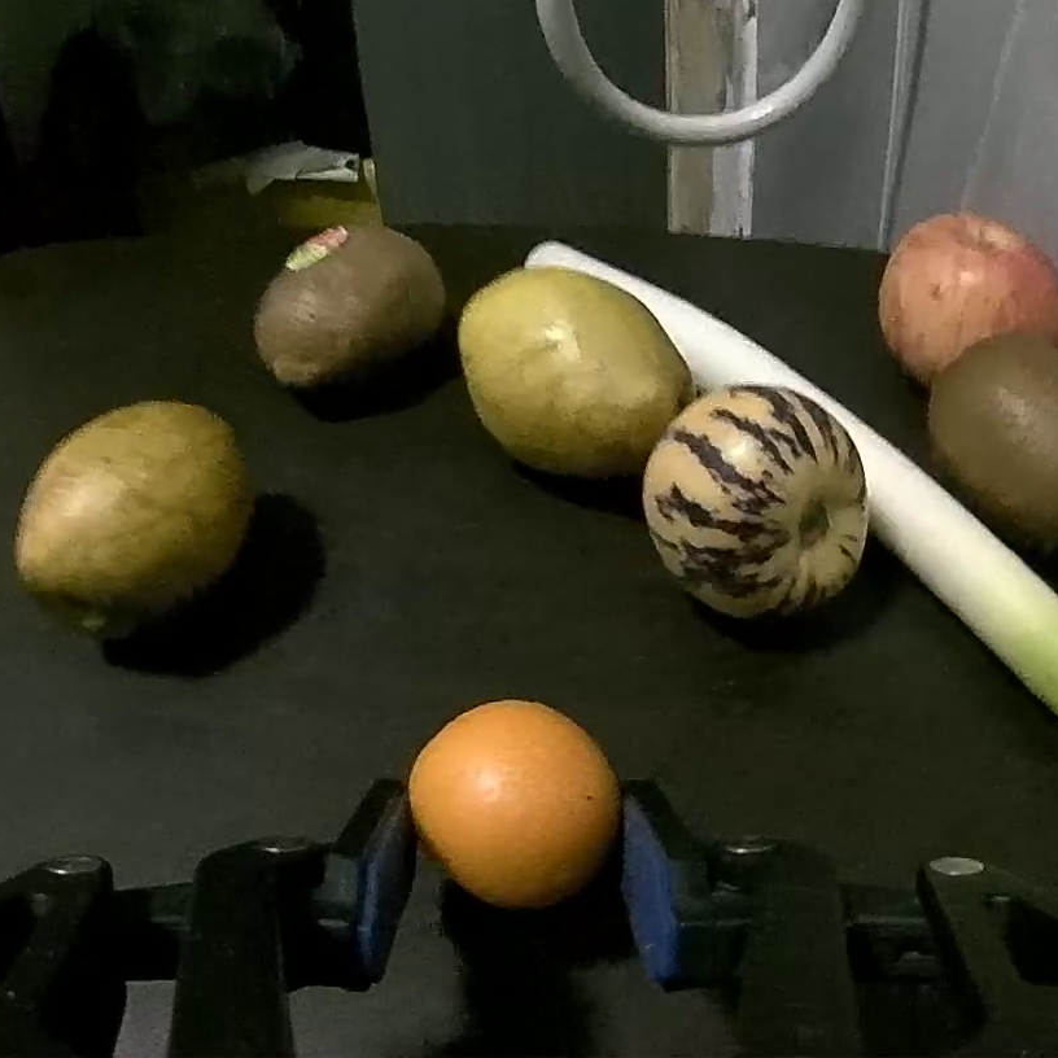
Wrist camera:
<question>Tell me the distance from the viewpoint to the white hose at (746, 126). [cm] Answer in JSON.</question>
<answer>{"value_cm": 50.0}</answer>
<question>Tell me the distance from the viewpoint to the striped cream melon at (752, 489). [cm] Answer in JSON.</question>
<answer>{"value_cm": 19.1}</answer>
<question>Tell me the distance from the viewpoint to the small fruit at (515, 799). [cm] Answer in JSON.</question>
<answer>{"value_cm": 13.2}</answer>
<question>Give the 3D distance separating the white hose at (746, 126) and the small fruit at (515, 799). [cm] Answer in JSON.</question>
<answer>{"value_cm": 48.4}</answer>
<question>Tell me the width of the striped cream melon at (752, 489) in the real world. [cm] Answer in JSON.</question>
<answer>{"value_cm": 4.9}</answer>
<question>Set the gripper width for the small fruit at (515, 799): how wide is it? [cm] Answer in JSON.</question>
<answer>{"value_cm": 2.8}</answer>
